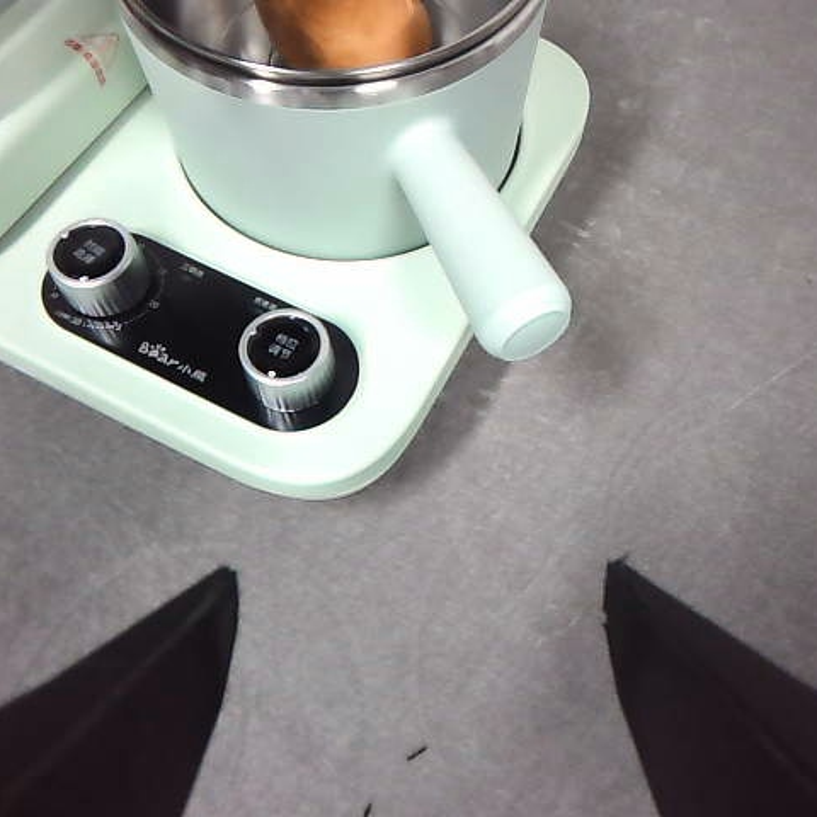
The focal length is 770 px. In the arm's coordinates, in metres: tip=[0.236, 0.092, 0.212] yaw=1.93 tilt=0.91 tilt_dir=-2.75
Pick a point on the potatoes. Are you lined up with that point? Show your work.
Potatoes: pixel (346, 26)
Spot straight below the gripper: (436, 750)
Offset right in the picture ~ -0.030 m
Offset up in the picture ~ 0.218 m
Picture right, in the arm's axes = (cos(yaw), sin(yaw)) = (cos(1.93), sin(1.93)) = (-0.352, 0.936)
Picture up, in the arm's axes = (-sin(yaw), cos(yaw)) = (-0.936, -0.352)
Move = offset right * picture right + offset up * picture up = -0.030 * (-0.352, 0.936) + 0.218 * (-0.936, -0.352) = (-0.193, -0.105) m
Goal = tip + move = (0.236, 0.092) + (-0.193, -0.105) = (0.043, -0.013) m
Distance to move = sqrt((-0.193)**2 + (-0.105)**2) = 0.220 m
Lined up (within 0.02 m)? 0.220 >= 0.02, so no
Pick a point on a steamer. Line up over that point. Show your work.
Steamer: pixel (322, 119)
Spot straight below the gripper: (436, 750)
Offset right in the picture ~ -0.035 m
Offset up in the picture ~ 0.170 m
Picture right, in the arm's axes = (cos(yaw), sin(yaw)) = (cos(1.93), sin(1.93)) = (-0.352, 0.936)
Picture up, in the arm's axes = (-sin(yaw), cos(yaw)) = (-0.936, -0.352)
Move = offset right * picture right + offset up * picture up = -0.035 * (-0.352, 0.936) + 0.170 * (-0.936, -0.352) = (-0.147, -0.093) m
Goal = tip + move = (0.236, 0.092) + (-0.147, -0.093) = (0.089, -0.001) m
Distance to move = sqrt((-0.147)**2 + (-0.093)**2) = 0.174 m
Lined up before the move (within 0.02 m)? 0.174 >= 0.02, so no
